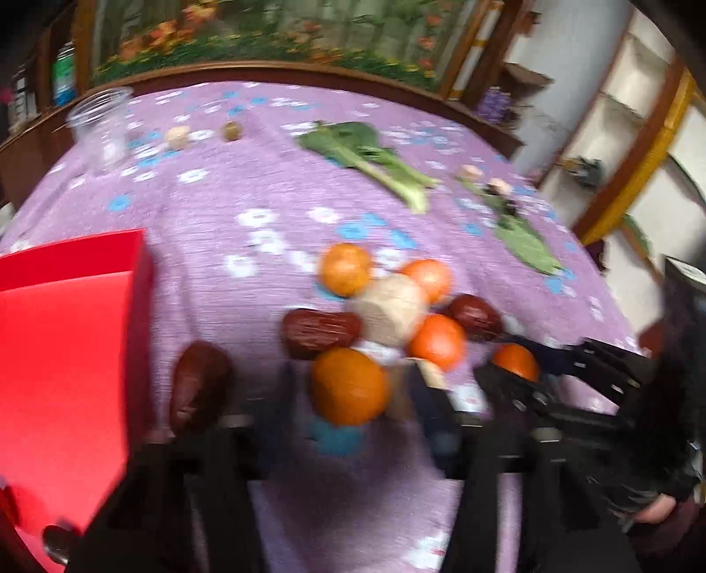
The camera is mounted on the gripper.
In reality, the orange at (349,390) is 3 centimeters wide.
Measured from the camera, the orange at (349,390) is 10 centimeters away.
